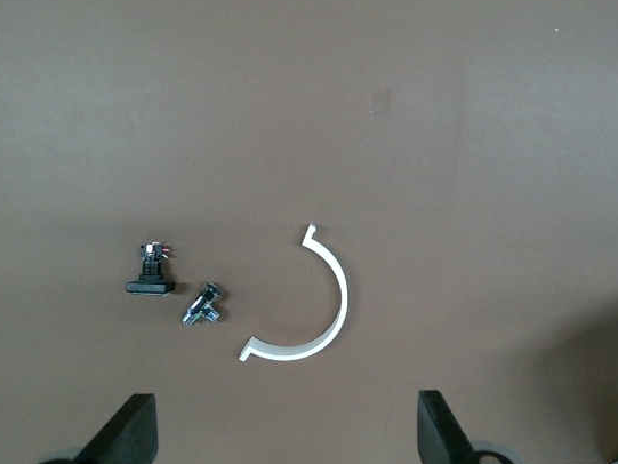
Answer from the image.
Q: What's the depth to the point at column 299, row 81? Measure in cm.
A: Close to 51.7 cm.
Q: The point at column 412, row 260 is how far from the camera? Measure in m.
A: It's 0.547 m away.
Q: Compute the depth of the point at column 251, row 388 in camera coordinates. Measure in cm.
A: About 58.4 cm.
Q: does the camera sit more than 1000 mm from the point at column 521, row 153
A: no
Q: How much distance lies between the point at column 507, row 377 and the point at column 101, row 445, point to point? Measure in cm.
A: They're about 56.3 cm apart.
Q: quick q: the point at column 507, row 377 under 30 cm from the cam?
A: no
